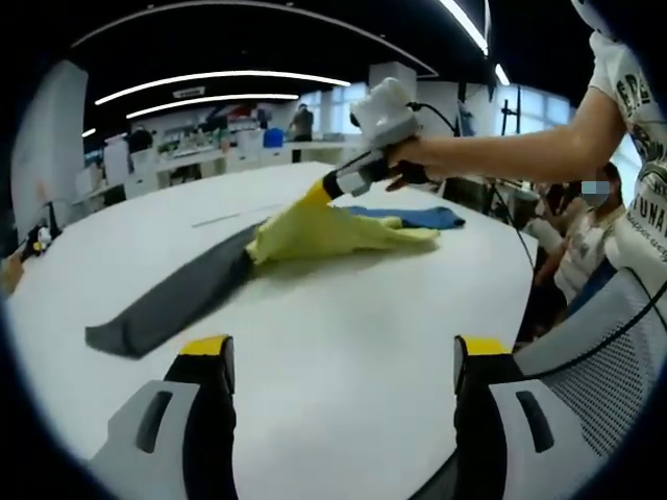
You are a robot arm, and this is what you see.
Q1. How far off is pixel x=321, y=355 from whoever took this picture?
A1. 7.7in

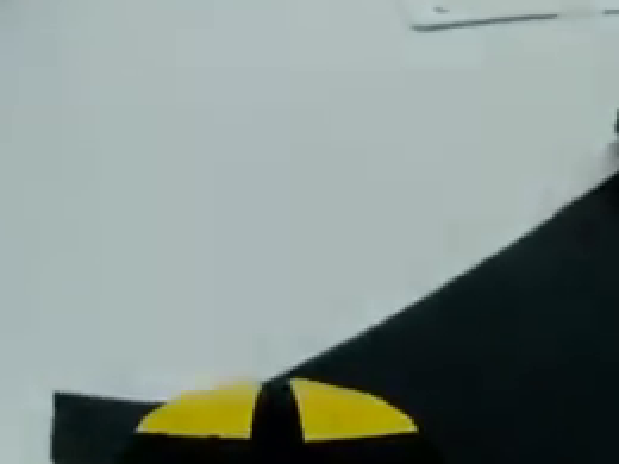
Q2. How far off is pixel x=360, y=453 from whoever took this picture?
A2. 3.3in

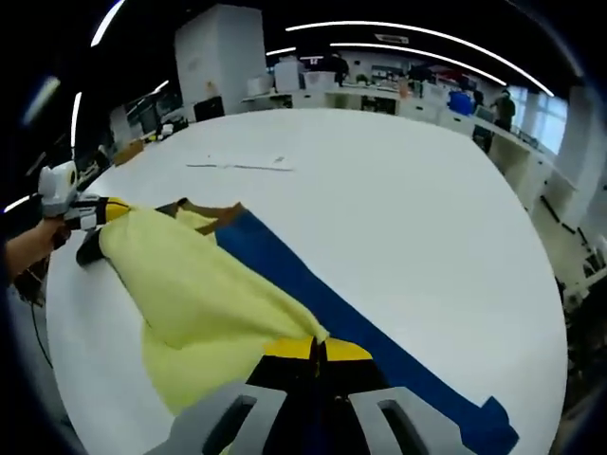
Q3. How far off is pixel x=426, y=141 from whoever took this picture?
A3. 16.3in

